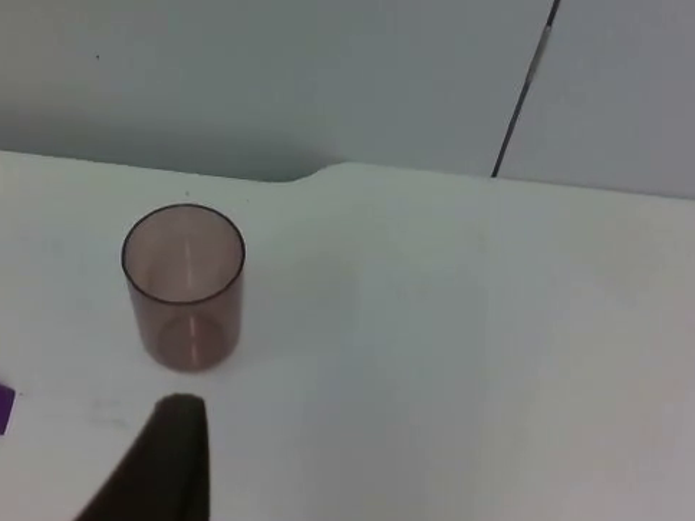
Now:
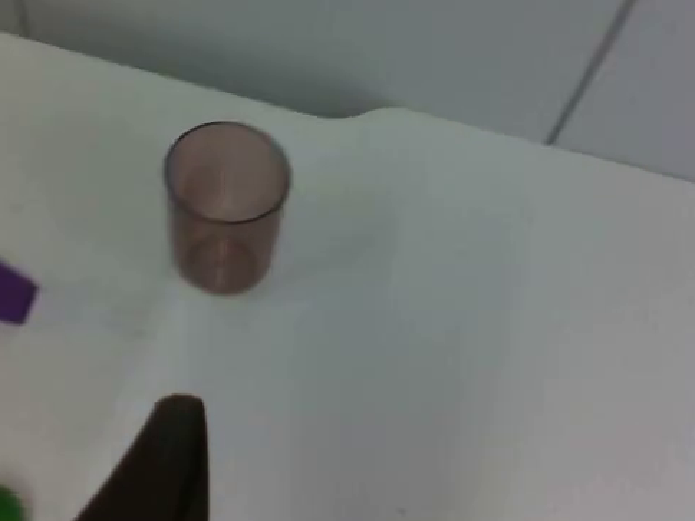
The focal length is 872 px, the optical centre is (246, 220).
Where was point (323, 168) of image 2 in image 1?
[280, 232]
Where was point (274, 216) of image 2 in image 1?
[235, 288]
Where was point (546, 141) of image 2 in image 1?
[491, 175]
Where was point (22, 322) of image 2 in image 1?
[3, 430]
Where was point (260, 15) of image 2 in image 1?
[197, 96]
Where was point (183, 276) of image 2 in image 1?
[156, 359]
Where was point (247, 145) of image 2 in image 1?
[199, 224]
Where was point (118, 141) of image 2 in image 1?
[77, 236]
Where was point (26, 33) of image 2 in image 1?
out of view
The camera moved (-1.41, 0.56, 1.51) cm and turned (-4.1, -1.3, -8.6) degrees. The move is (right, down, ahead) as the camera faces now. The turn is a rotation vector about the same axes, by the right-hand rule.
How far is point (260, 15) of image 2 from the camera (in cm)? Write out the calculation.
Same point in image 1: (197, 96)
Lens distortion: small
Without the rotation = (197, 96) rotated by (4.1, 1.3, 8.6) degrees = (240, 27)
Parallax in x = 240 - 260 = -20 px
Pixels from centre = 240 - 246 = -6 px
Depth = (focal length * move right - pixels from centre * move ahead) / parallax = (872 * (-1.41) - (-6) * 1.51) / (-20) = (-1229.52 - (-9.06)) / (-20) = -1220.46 / (-20) = 61.0 cm
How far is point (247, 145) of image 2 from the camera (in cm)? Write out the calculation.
Same point in image 1: (199, 224)
Lens distortion: small
Without the rotation = (199, 224) rotated by (4.1, 1.3, 8.6) degrees = (223, 156)
Parallax in x = 223 - 247 = -24 px
Pixels from centre = 223 - 246 = -23 px
Depth = (focal length * move right - pixels from centre * move ahead) / parallax = (872 * (-1.41) - (-23) * 1.51) / (-24) = (-1229.52 - (-34.73)) / (-24) = -1194.79 / (-24) = 49.8 cm
